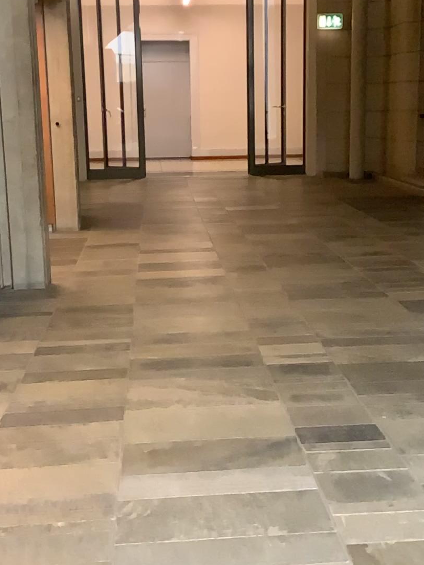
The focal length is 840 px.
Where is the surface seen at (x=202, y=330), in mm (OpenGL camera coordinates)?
(-46, -240, -4204)

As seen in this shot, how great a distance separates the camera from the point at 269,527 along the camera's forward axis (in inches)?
90.9

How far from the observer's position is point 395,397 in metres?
3.25

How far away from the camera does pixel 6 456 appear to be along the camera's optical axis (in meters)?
2.80

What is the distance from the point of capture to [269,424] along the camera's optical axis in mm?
3017

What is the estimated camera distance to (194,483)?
8.45 feet

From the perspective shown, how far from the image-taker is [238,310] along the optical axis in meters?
4.53

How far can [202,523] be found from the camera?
7.68 feet

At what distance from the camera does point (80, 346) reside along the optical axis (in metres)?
4.01

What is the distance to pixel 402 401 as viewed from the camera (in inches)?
126
